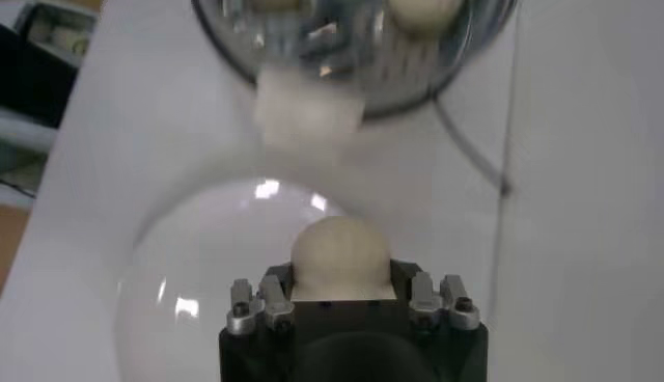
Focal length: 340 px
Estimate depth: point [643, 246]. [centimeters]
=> 35.0 centimeters from the camera.
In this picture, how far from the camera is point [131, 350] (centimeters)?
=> It's 38.6 centimeters away.
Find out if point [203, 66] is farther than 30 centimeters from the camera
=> yes
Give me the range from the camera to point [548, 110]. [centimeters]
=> That's 54.3 centimeters.
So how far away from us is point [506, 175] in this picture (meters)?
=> It's roughly 0.514 meters from the lens.
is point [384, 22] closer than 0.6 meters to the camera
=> yes
